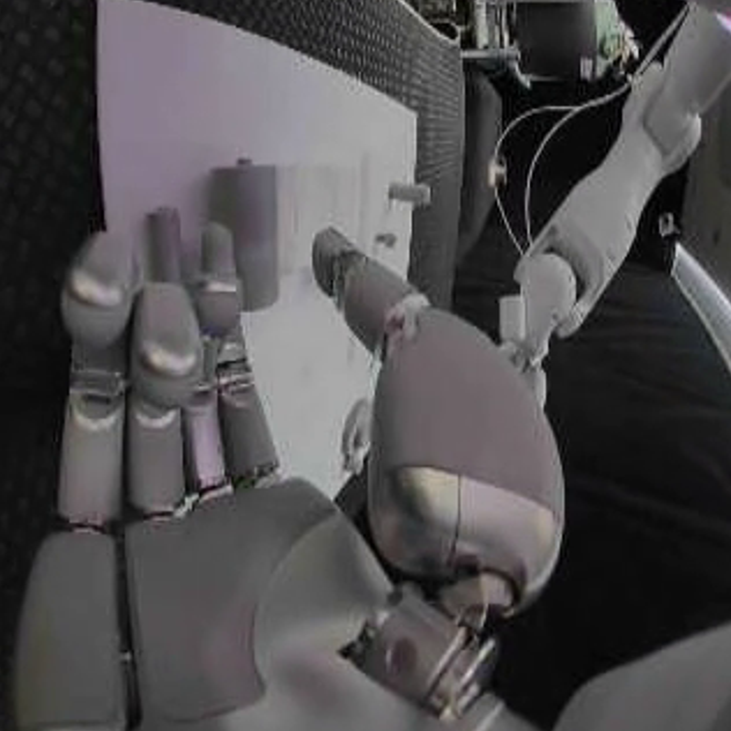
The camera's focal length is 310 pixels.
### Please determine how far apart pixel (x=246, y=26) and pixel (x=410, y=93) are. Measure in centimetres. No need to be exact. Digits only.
28

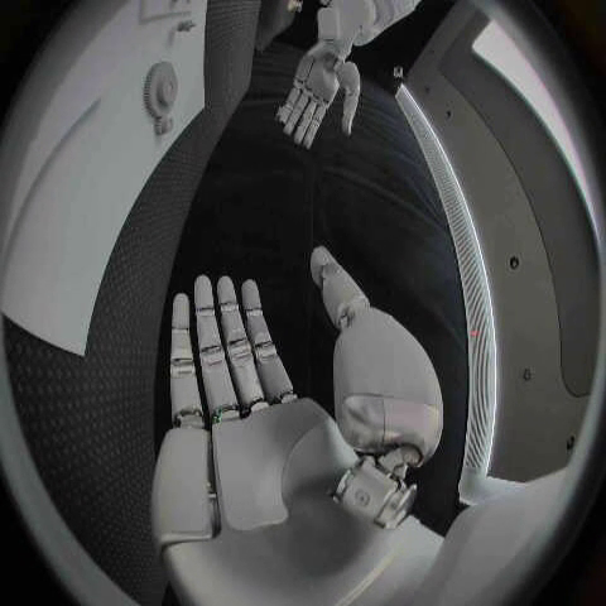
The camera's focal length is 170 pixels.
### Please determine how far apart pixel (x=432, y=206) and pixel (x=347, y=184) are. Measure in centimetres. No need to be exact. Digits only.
99

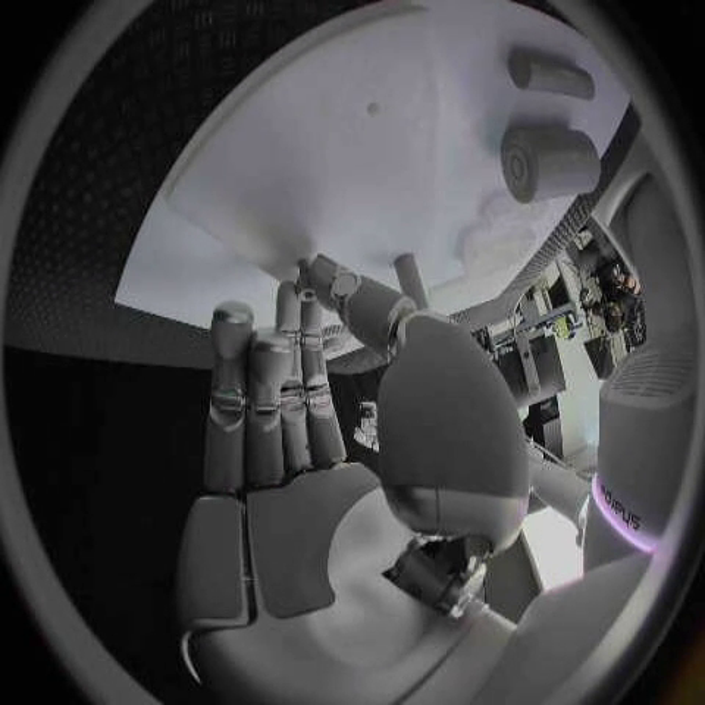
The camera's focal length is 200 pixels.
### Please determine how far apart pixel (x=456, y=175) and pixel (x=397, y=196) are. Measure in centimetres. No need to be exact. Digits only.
4

